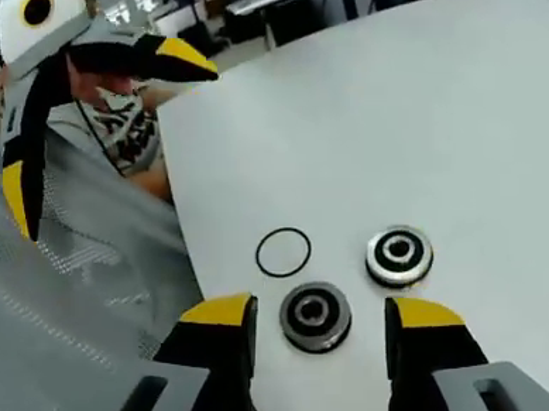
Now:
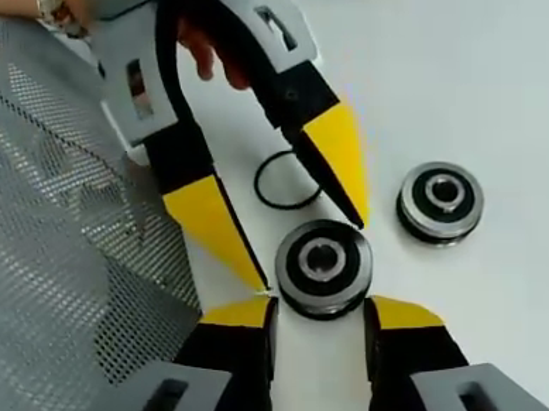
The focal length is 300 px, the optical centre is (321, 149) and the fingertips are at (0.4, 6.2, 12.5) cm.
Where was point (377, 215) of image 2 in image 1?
[352, 271]
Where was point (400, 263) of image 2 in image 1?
[375, 305]
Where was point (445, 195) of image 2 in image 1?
[400, 252]
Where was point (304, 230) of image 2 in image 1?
[297, 291]
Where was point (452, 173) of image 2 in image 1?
[405, 233]
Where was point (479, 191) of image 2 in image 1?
[427, 243]
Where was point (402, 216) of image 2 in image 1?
[370, 272]
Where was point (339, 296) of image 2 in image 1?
[329, 335]
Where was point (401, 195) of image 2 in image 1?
[367, 256]
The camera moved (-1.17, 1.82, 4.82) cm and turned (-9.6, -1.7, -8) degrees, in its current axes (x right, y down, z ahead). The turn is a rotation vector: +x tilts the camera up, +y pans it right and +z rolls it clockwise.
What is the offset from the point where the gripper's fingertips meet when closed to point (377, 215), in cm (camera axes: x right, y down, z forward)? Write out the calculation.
Match in image 1: (352, 271)
Lens distortion: small
Without the rotation = (352, 271) rotated by (9.6, 1.7, 8) degrees = (346, 220)
Shift in x = 346 - 377 = -31 px
Pixels from centre = 346 - 321 = 25 px
Depth = (focal length * move right - pixels from centre * move ahead) / shift = (300 * (-1.17) - 25 * 4.82) / (-31) = (-351 - 120.5) / (-31) = -471.5 / (-31) = 15.2 cm
Right of the camera = (x - centre x) * depth / focal length = (377 - 321) * 15.2 / 300 = 2.8 cm
Down from the camera = (y - centre y) * depth / focal length = (215 - 149) * 15.2 / 300 = 3.3 cm
Offset = (right, down, depth) - fingertips = (2.8, 3.3, 15.2) - (0.4, 6.2, 12.5) = (2.4, -2.9, 2.7) cm
Is that point where the fingertips would close? no
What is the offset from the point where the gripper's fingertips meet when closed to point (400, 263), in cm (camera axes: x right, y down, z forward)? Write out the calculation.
Match in image 1: (375, 305)
Lens distortion: too large to triangulate
Estimated depth ≈ 13.2 cm
Right of the camera ≈ 3.7 cm
Down from the camera ≈ 5.4 cm
Offset = (right, down, depth) - fingertips = (3.7, 5.4, 13.2) - (0.4, 6.2, 12.5) = (3.3, -0.8, 0.7) cm
Is that point where the fingertips would close? maybe
